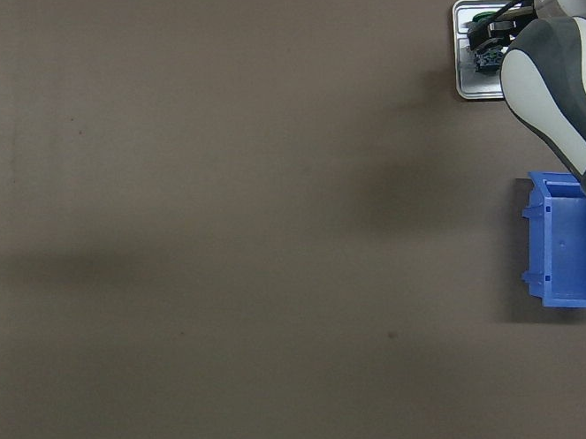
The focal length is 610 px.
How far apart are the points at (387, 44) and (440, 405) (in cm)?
51.2
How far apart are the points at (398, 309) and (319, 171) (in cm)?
22.1
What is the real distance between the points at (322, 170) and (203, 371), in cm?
32.5
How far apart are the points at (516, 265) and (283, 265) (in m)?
0.325
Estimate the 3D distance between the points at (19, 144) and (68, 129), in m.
0.071
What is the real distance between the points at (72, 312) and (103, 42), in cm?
38.6
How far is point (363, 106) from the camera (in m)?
0.870
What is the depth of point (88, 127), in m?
0.859
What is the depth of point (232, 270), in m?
0.843
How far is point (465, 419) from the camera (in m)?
0.825
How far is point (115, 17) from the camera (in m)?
0.877
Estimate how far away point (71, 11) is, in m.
0.877
